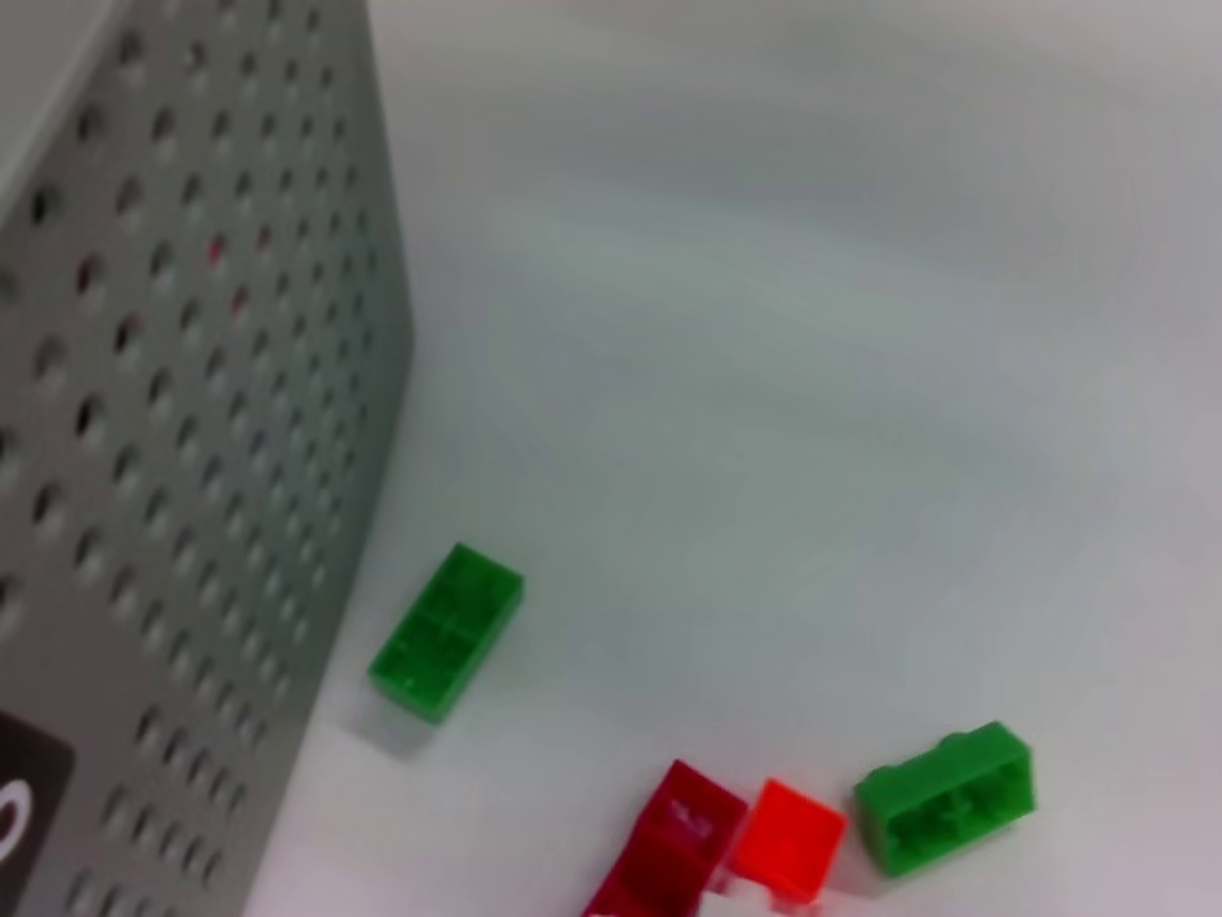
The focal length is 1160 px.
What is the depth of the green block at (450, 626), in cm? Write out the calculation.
Actual size ≈ 3.3 cm
Edge pixels: (399, 704), (494, 561)
Size in the image = √((494 − 399)² + (704 − 561)²) = 172 px
Distance from the camera = focal length × actual size / size in the image = 1160 × 3.3 / 172 = 22.3 cm
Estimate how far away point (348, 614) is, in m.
0.234
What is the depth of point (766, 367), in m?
0.265
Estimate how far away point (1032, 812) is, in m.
0.219
